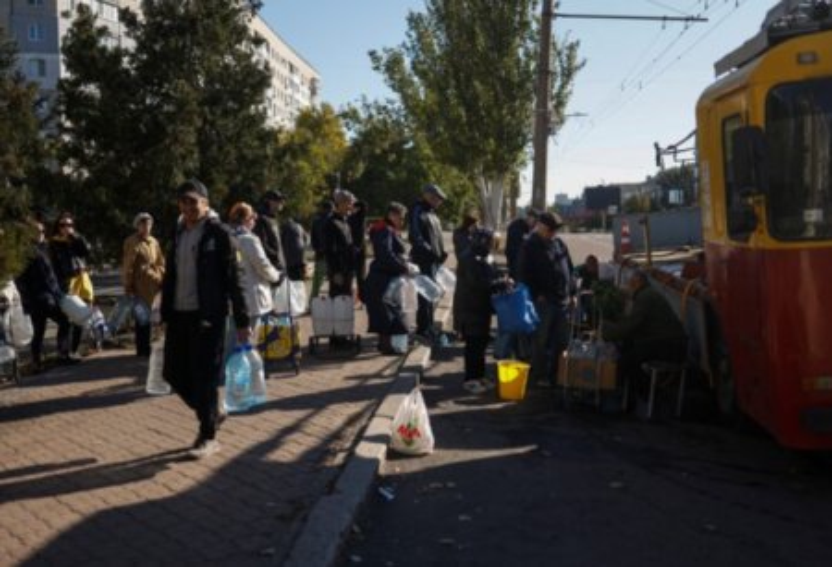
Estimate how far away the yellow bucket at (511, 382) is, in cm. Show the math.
Edge pixels: (513, 359), (513, 400)
Real size ≈ 38.1 cm
Size in the image = 400 - 359 = 41 px
Focal length ≈ 990 px
Distance = focal length · real size / size in the image = 990 · 38.1 / 41 = 920.0 cm
